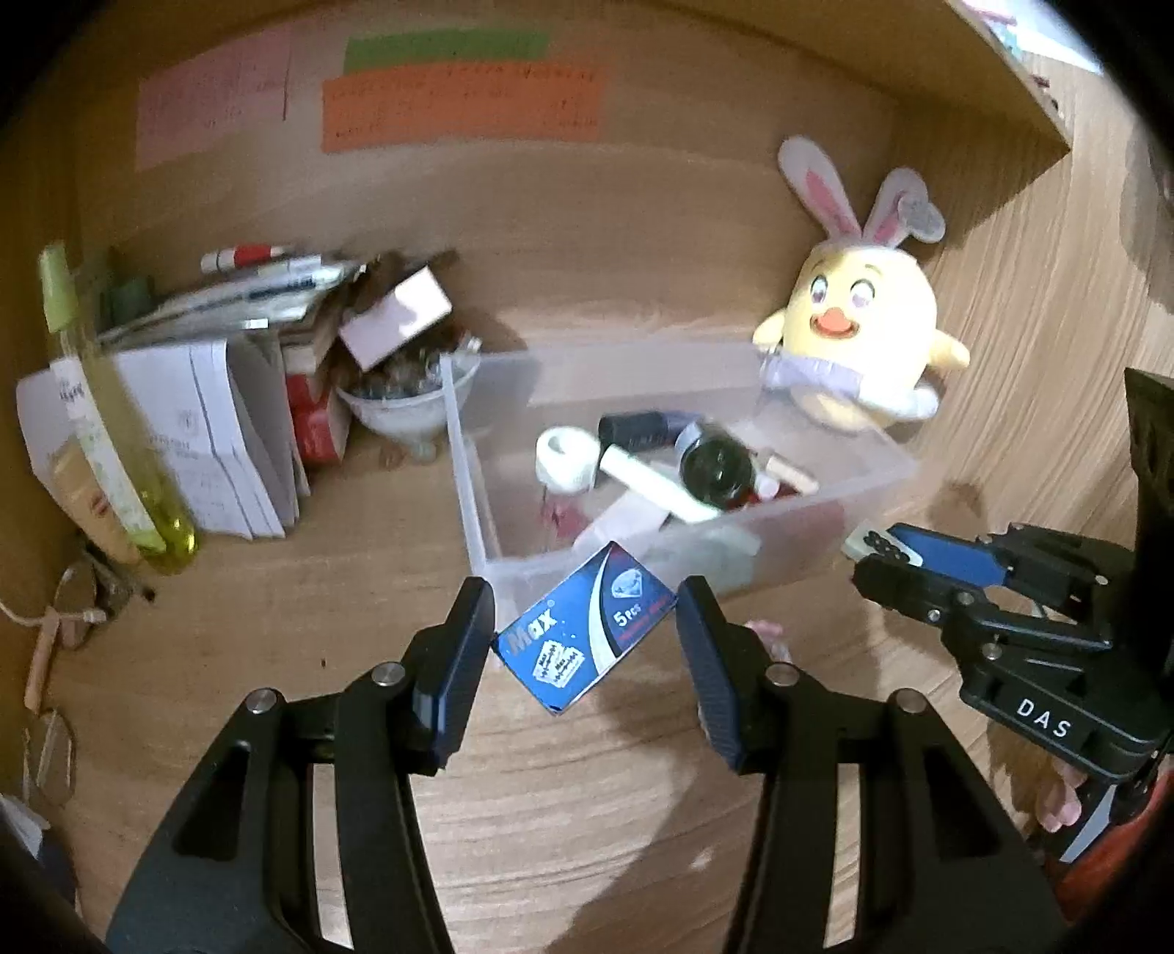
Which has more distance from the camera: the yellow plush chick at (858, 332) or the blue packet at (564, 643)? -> the yellow plush chick
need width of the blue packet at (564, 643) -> 2.6 centimetres
